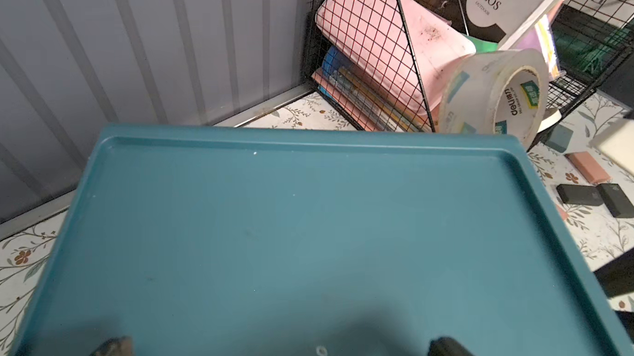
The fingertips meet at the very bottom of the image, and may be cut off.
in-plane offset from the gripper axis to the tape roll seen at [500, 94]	right by 8 inches / up by 1 inch
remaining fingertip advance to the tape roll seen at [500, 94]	9 inches
